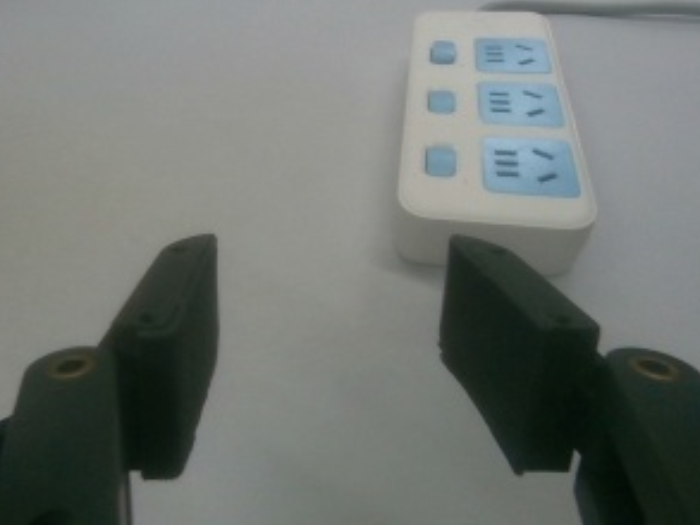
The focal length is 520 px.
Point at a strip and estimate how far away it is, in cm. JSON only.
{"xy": [495, 132], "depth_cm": 21.6}
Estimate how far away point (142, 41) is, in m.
0.360
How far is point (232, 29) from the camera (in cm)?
36.0
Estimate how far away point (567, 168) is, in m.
0.197
